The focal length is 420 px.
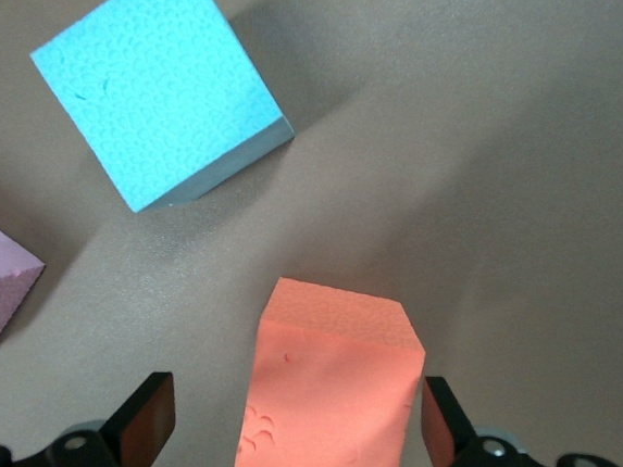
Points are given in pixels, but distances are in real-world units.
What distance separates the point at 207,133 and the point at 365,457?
0.125m

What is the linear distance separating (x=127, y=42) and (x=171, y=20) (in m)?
0.016

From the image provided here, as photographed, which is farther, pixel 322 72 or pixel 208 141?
pixel 322 72

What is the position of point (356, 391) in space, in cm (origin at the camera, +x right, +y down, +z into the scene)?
(1.6, 5.5, 14.6)

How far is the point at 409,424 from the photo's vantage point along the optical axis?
212 mm

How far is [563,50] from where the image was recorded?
7.23 inches

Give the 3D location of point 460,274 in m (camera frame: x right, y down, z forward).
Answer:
(0.071, 0.020, 0.199)

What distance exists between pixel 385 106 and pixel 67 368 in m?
0.204

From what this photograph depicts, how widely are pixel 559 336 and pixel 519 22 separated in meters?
0.148

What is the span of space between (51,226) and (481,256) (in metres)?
0.207

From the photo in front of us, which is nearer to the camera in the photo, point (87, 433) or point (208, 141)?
point (87, 433)

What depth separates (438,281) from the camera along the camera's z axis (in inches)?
7.89

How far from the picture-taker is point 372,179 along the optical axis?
19.5 cm

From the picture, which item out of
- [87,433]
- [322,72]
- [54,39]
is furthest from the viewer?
[322,72]

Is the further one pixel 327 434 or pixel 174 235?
pixel 174 235

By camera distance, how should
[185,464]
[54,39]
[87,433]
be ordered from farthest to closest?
1. [185,464]
2. [54,39]
3. [87,433]

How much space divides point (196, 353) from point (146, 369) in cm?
2.8

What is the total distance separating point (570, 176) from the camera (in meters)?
0.191

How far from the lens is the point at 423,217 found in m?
0.197

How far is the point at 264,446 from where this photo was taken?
0.151 metres

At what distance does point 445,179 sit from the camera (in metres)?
0.194

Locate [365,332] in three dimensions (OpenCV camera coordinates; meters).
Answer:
(0.020, 0.036, 0.153)

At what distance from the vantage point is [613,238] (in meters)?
0.193
